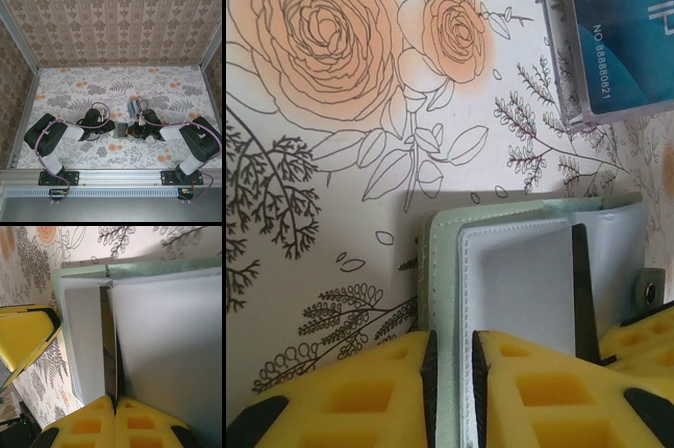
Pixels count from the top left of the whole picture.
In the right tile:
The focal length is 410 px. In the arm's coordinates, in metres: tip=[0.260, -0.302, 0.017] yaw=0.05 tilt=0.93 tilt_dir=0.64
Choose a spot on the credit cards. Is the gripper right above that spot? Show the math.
Credit cards: pixel (642, 22)
Where the gripper would land: (421, 337)
Offset right in the image ~ 0.081 m
Offset up in the image ~ 0.096 m
Image right, in the arm's axes = (cos(yaw), sin(yaw)) = (cos(0.05), sin(0.05)) = (0.999, 0.050)
Image up, in the arm's axes = (-sin(yaw), cos(yaw)) = (-0.050, 0.999)
Move = offset right * image right + offset up * image up = 0.081 * (0.999, 0.050) + 0.096 * (-0.050, 0.999) = (0.076, 0.100) m
Goal = tip + move = (0.260, -0.302) + (0.076, 0.100) = (0.336, -0.202) m
Distance to move = sqrt(0.076**2 + 0.100**2) = 0.126 m
Lined up (within 0.02 m)? 0.126 >= 0.02, so no
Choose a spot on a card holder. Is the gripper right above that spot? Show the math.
Card holder: pixel (517, 277)
Where the gripper would land: (421, 337)
Offset right in the image ~ 0.037 m
Offset up in the image ~ 0.010 m
Image right, in the arm's axes = (cos(yaw), sin(yaw)) = (cos(0.05), sin(0.05)) = (0.999, 0.050)
Image up, in the arm's axes = (-sin(yaw), cos(yaw)) = (-0.050, 0.999)
Move = offset right * image right + offset up * image up = 0.037 * (0.999, 0.050) + 0.010 * (-0.050, 0.999) = (0.036, 0.012) m
Goal = tip + move = (0.260, -0.302) + (0.036, 0.012) = (0.296, -0.290) m
Distance to move = sqrt(0.036**2 + 0.012**2) = 0.038 m
Lined up (within 0.02 m)? 0.038 >= 0.02, so no
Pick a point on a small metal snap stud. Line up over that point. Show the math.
Small metal snap stud: pixel (649, 288)
Where the gripper would land: (421, 337)
Offset right in the image ~ 0.143 m
Offset up in the image ~ -0.010 m (measured parallel to the ground, though from here the point appears above the landing spot)
Image right, in the arm's axes = (cos(yaw), sin(yaw)) = (cos(0.05), sin(0.05)) = (0.999, 0.050)
Image up, in the arm's axes = (-sin(yaw), cos(yaw)) = (-0.050, 0.999)
Move = offset right * image right + offset up * image up = 0.143 * (0.999, 0.050) + (-0.010) * (-0.050, 0.999) = (0.143, -0.003) m
Goal = tip + move = (0.260, -0.302) + (0.143, -0.003) = (0.403, -0.305) m
Distance to move = sqrt(0.143**2 + (-0.003)**2) = 0.143 m
Lined up before moving (within 0.02 m)? 0.143 >= 0.02, so no
